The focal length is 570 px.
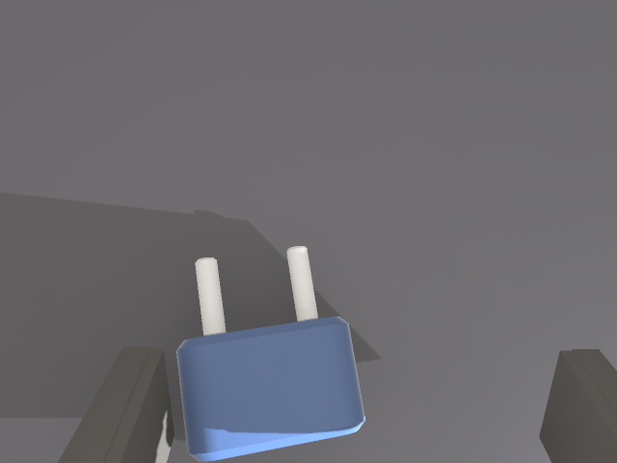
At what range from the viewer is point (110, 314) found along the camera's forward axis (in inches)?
4.64

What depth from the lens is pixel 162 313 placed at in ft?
0.392

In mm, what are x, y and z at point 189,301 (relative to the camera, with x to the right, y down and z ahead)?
(-25, 15, 121)

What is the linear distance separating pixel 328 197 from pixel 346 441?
0.177 feet

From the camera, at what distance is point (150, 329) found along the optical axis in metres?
0.118

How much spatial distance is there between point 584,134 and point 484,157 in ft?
0.098

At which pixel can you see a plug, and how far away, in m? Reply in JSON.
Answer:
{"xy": [266, 375], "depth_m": 0.105}

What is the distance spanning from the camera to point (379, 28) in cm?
14.5

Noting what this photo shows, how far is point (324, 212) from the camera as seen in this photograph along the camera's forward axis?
0.429 ft

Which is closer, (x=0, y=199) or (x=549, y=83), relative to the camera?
(x=0, y=199)

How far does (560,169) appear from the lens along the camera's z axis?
5.66 inches

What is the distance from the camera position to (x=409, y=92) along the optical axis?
14.2 cm

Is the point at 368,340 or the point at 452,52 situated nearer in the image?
the point at 368,340

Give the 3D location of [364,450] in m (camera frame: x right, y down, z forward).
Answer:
(0.012, 0.046, 0.120)

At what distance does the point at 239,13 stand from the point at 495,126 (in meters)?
0.070

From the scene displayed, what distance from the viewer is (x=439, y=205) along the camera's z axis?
13.6 cm

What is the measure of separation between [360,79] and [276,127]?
0.99 inches
